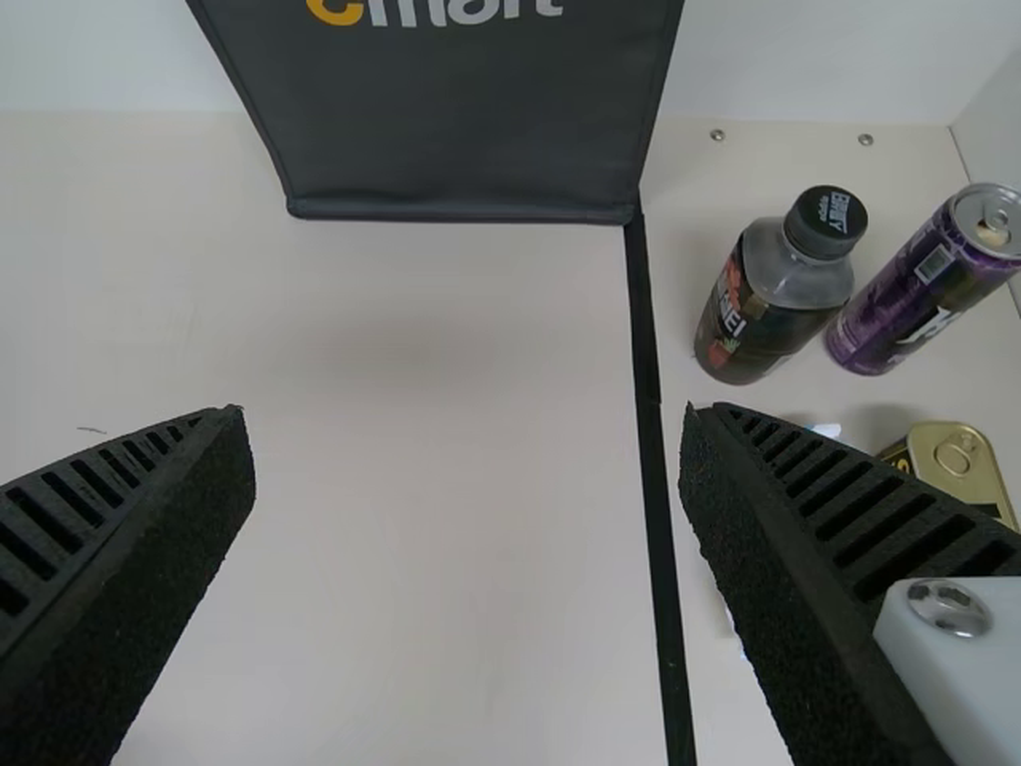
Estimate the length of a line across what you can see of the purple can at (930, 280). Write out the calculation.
Real size: about 5.6 cm
Endpoints: (905, 248), (957, 316)
Apparent size = sqrt((957 - 905)^2 + (316 - 248)^2) = 86 px
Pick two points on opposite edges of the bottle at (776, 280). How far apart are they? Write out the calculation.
Real size: about 7.7 cm
Endpoints: (738, 242), (823, 326)
Apparent size = sqrt((823 - 738)^2 + (326 - 242)^2) = 120 px
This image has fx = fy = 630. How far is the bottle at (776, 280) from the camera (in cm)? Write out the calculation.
Distance from the camera = focal length * real size / apparent size = 630 * 7.7 / 120 = 40.4 cm
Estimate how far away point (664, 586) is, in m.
0.421
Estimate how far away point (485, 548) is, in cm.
42.9
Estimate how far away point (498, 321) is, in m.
0.504
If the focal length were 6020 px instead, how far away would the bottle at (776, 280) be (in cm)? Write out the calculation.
Distance from the camera = focal length * real size / apparent size = 6020 * 7.7 / 120 = 386.3 cm
